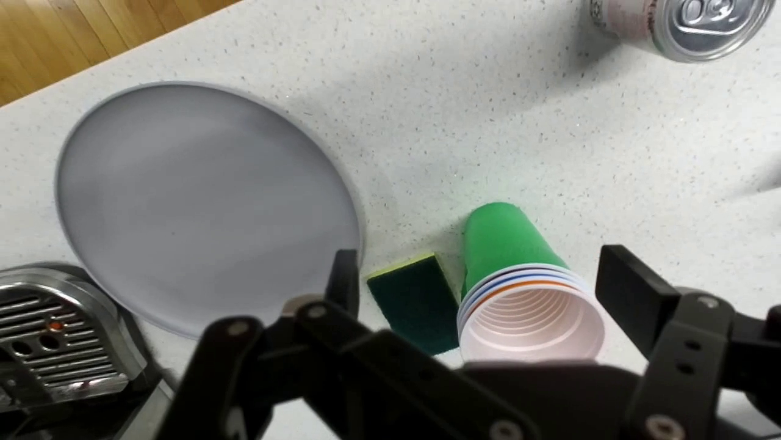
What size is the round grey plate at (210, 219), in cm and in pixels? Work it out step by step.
Real size ~ 23.2 cm
Opposite edges: (89, 113), (300, 294)
Size in pixels = sqrt((300 - 89)**2 + (294 - 113)**2) = 278 px
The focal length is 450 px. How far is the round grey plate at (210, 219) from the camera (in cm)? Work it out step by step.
Depth = focal length * real size / size in pixels = 450 * 23.2 / 278 = 37.6 cm
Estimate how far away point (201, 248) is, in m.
0.42
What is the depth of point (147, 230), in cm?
41.0
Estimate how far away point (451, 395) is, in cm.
7.7
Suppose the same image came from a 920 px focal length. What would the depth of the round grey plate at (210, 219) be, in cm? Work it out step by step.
Depth = focal length * real size / size in pixels = 920 * 23.2 / 278 = 76.8 cm
